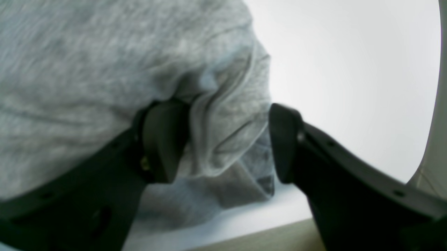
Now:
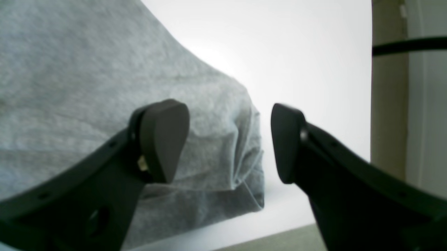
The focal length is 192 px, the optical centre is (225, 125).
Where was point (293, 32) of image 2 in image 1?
out of view
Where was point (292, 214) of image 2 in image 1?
hidden
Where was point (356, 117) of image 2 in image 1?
[426, 74]
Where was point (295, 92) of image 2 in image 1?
[345, 28]
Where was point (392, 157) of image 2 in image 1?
hidden
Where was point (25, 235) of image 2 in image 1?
on the gripper
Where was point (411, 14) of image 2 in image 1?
out of view
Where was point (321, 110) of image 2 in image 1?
[378, 61]
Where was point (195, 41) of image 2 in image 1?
out of view
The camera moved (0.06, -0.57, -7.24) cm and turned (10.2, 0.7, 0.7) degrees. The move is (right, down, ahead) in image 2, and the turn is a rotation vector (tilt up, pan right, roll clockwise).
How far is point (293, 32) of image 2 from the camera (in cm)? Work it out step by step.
Match in image 1: out of view, so can't triangulate
Estimated depth ~ 19.6 cm
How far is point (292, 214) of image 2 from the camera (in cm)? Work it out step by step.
Match in image 1: hidden, so can't triangulate
Estimated depth ~ 23.7 cm
